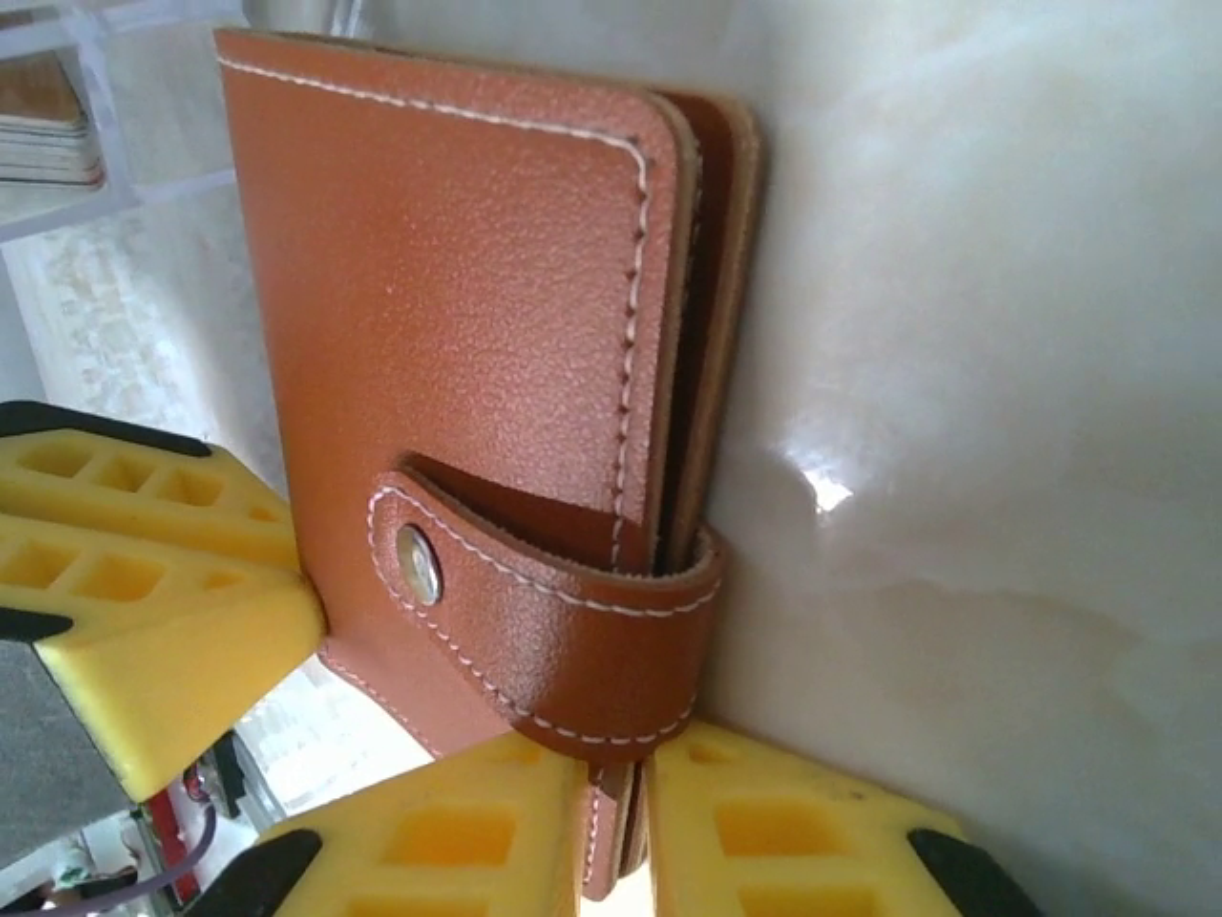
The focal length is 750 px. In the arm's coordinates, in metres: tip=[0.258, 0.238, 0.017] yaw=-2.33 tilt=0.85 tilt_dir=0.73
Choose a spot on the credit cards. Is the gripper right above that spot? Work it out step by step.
Credit cards: pixel (42, 119)
Going straight down, the gripper lands at: (616, 750)
Error right in the picture ~ -0.066 m
Error up in the picture ~ 0.072 m
Picture right, in the arm's axes = (cos(yaw), sin(yaw)) = (cos(-2.33), sin(-2.33)) = (-0.688, -0.725)
Picture up, in the arm's axes = (-sin(yaw), cos(yaw)) = (0.725, -0.688)
Move = error right * picture right + error up * picture up = -0.066 * (-0.688, -0.725) + 0.072 * (0.725, -0.688) = (0.098, -0.002) m
Goal = tip + move = (0.258, 0.238) + (0.098, -0.002) = (0.356, 0.236) m
Length of the move = sqrt(0.098**2 + (-0.002)**2) = 0.098 m
Lined up (within 0.02 m)? 0.098 >= 0.02, so no
